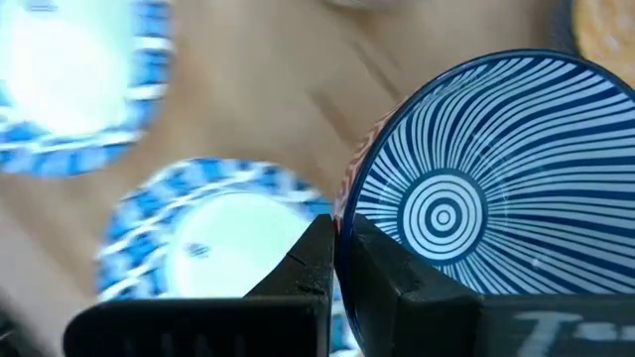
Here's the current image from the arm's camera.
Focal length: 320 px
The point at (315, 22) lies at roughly 21.7cm from the camera.
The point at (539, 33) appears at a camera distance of 20.1cm.
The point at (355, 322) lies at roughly 9.1cm from the camera.
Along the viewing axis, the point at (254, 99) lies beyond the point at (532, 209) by 9.4cm.
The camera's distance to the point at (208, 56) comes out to 22.9cm.
